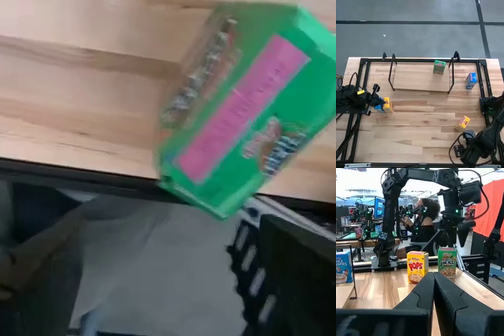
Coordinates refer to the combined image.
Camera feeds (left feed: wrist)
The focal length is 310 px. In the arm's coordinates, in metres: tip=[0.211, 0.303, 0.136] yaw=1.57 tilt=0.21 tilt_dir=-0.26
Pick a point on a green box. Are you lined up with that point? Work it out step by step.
Green box: at (258, 108)
Where the gripper would land: (178, 182)
Gap right in the image ≈ 0.027 m
Gap up in the image ≈ 0.033 m
Image right, in the arm's axes = (cos(yaw), sin(yaw)) = (cos(1.57), sin(1.57)) = (0.001, 1.000)
Image up, in the arm's axes = (-sin(yaw), cos(yaw)) = (-1.000, 0.001)
Move = gap right · image right + gap up · image up = 0.027 · (0.001, 1.000) + 0.033 · (-1.000, 0.001) = (-0.033, 0.027) m
New position = tip + move = (0.211, 0.303) + (-0.033, 0.027) = (0.178, 0.330) m
Length of the move = √((-0.033)² + 0.027²) = 0.043 m
Lined up (within 0.02 m)? 0.043 ≥ 0.02, so no
